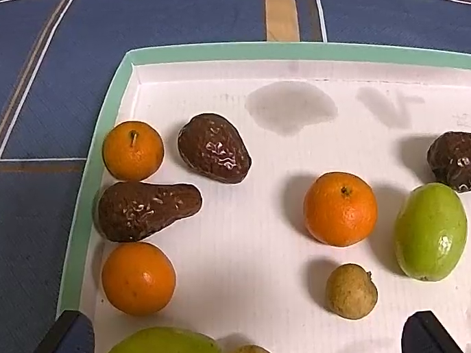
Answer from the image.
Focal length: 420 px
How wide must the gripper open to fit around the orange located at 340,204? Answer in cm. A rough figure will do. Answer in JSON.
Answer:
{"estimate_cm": 4}
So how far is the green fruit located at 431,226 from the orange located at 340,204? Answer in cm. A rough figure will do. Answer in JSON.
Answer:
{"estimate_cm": 5}
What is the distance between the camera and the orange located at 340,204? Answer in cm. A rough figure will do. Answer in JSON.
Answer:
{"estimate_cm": 20}
